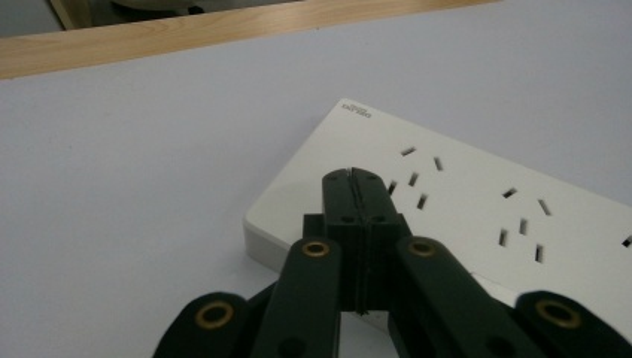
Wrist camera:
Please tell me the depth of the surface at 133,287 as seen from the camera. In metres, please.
The surface at 133,287 sits about 0.122 m away.
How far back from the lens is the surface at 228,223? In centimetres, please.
About 14.2 cm.
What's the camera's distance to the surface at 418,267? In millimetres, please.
Depth: 64 mm.
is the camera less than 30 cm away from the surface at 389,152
yep
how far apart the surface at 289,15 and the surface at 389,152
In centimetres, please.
About 23.1 cm, straight-line.
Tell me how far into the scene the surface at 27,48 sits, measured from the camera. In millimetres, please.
Approximately 246 mm.
